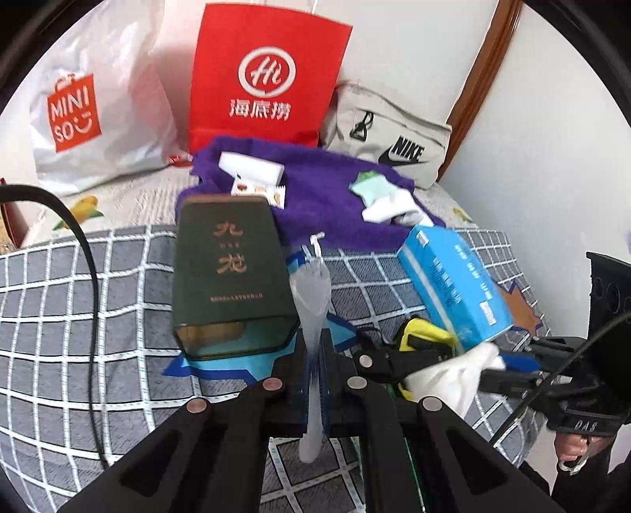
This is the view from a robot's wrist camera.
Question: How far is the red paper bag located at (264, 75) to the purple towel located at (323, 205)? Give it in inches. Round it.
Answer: 9

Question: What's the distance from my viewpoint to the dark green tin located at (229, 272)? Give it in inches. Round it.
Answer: 6

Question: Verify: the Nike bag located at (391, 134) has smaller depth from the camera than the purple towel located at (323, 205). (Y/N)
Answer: N.

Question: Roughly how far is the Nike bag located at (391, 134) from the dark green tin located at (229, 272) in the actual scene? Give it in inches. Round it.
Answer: 17

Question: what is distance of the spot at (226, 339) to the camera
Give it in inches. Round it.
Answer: 6

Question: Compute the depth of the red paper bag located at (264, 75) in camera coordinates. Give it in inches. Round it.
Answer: 10

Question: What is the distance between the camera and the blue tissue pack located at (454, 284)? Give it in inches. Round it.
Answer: 9

